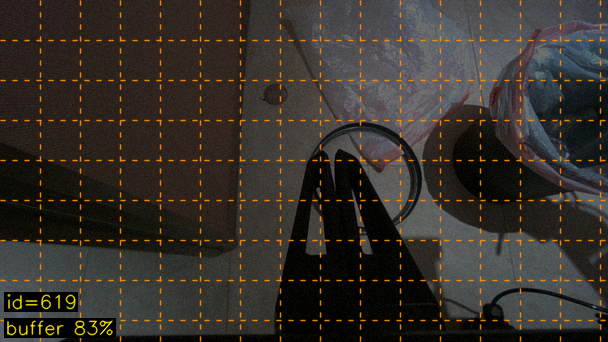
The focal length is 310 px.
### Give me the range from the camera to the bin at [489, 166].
0.604 metres

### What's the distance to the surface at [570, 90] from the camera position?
0.552 metres

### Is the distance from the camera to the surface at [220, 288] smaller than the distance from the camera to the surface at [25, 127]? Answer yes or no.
No

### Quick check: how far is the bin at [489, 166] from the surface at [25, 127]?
0.677 metres

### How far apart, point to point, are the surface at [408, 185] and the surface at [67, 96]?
0.672 metres

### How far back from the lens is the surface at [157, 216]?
0.270 metres

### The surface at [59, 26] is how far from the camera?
0.174 metres

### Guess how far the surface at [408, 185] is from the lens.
0.725 metres

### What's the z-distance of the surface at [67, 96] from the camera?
0.180 metres

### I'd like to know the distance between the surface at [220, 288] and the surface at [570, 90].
0.777 metres

